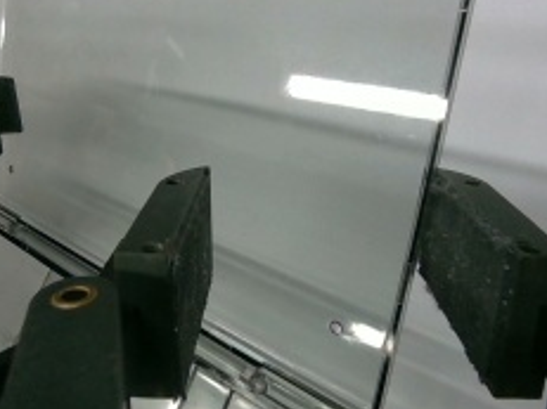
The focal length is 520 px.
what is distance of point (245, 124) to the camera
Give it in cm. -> It's about 21 centimeters away.
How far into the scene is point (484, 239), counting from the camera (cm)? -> It's roughly 8 centimeters from the lens.
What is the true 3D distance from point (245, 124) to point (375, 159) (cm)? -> 6 centimeters
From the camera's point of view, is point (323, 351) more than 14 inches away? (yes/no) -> no
